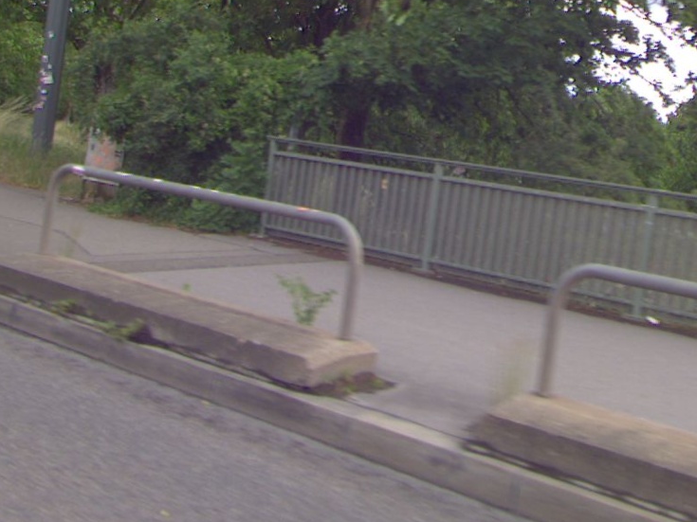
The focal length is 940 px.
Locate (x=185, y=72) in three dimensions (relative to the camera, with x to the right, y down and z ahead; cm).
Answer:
(-202, -230, 1208)

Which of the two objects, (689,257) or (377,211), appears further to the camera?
(377,211)

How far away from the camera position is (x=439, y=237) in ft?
33.4

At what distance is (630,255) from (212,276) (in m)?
3.89

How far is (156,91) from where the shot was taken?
1203 cm

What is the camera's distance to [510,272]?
31.3ft

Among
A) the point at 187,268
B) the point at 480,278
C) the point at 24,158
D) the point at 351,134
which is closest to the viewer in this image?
the point at 187,268

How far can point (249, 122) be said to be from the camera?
12.0 meters

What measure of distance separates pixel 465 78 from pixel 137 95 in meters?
4.29

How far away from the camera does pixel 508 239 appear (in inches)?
379

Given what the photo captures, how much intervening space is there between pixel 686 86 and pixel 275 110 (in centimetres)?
596

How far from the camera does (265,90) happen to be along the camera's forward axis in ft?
38.5

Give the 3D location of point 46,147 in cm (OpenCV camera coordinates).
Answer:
(-478, -180, 1590)

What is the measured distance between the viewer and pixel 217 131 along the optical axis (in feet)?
39.3

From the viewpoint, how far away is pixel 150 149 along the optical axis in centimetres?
1216

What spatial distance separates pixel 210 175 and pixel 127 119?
125 cm

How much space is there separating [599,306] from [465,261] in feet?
5.32

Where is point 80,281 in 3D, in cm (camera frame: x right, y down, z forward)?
(-181, 12, 682)

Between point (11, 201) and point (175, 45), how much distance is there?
2.84m

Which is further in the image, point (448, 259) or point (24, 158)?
point (24, 158)

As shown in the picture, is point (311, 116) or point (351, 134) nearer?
point (311, 116)

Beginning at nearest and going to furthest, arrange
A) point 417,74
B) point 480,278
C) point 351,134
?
point 480,278 → point 417,74 → point 351,134

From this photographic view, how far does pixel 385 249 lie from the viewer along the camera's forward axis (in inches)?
418
